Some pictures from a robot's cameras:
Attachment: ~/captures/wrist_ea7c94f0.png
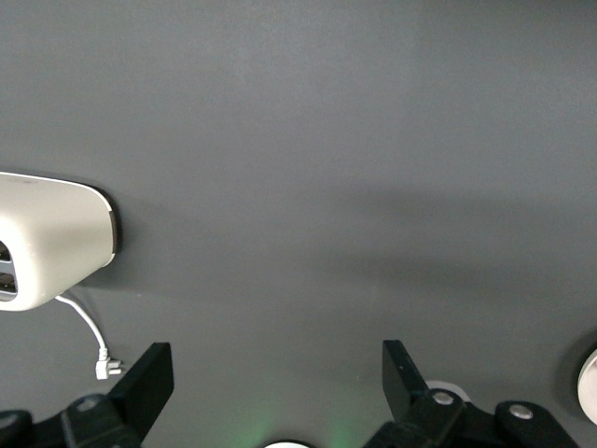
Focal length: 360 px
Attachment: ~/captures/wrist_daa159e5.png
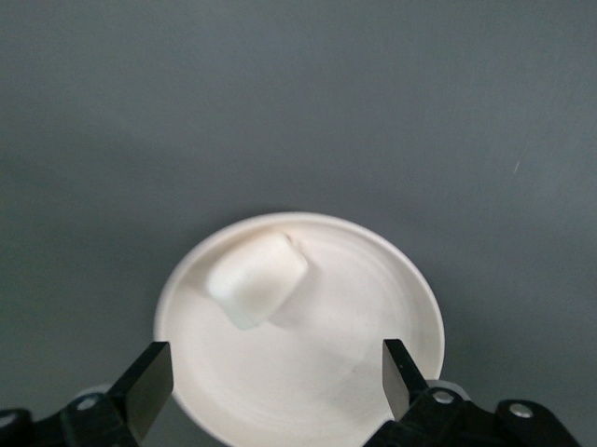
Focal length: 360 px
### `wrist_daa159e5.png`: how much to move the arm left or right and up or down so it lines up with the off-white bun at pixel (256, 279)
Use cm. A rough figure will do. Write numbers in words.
left by two centimetres, up by two centimetres

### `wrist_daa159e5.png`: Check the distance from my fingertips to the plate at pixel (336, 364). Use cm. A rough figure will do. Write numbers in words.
twelve centimetres

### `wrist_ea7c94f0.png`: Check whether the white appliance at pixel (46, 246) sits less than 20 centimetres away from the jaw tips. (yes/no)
no

